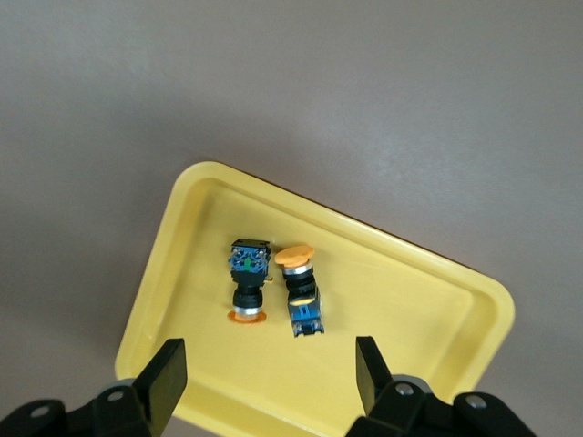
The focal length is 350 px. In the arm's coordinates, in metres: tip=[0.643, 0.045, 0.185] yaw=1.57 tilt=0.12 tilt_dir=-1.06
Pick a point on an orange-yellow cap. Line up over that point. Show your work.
Orange-yellow cap: at (294, 257)
Going straight down, the gripper lands at: (297, 257)
Error right in the image ≈ -0.003 m
Error up in the image ≈ 0.000 m
Image right, in the arm's axes = (cos(yaw), sin(yaw)) = (cos(1.57), sin(1.57)) = (0.001, 1.000)
Image up, in the arm's axes = (-sin(yaw), cos(yaw)) = (-1.000, 0.001)
Move = error right × image right + error up × image up = -0.003 × (0.001, 1.000) + 0.000 × (-1.000, 0.001) = (0.000, -0.003) m
New position = tip + move = (0.643, 0.045) + (0.000, -0.003) = (0.643, 0.042) m
Distance to move = √(0.000² + (-0.003)²) = 0.003 m
Already lined up (within 0.02 m)? 0.003 < 0.02, so yes
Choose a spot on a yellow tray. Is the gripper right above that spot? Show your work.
Yellow tray: at (438, 318)
Going straight down, the gripper lands at: (297, 257)
Error right in the image ≈ 0.137 m
Error up in the image ≈ -0.072 m
Image right, in the arm's axes = (cos(yaw), sin(yaw)) = (cos(1.57), sin(1.57)) = (0.001, 1.000)
Image up, in the arm's axes = (-sin(yaw), cos(yaw)) = (-1.000, 0.001)
Move = error right × image right + error up × image up = 0.137 × (0.001, 1.000) + (-0.072) × (-1.000, 0.001) = (0.072, 0.137) m
New position = tip + move = (0.643, 0.045) + (0.072, 0.137) = (0.715, 0.182) m
Distance to move = √(0.072² + 0.137²) = 0.155 m
Lined up (within 0.02 m)? 0.155 ≥ 0.02, so no
